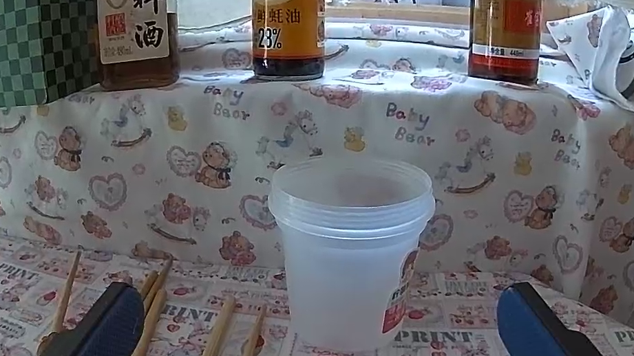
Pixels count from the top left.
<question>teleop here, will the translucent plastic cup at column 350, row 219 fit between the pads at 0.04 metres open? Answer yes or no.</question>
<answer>No</answer>
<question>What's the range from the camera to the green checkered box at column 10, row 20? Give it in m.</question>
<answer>0.257 metres</answer>
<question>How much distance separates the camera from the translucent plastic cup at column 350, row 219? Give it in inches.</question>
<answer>8.2 inches</answer>
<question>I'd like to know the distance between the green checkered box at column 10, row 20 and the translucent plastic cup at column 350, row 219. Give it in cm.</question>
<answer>30.4 centimetres</answer>
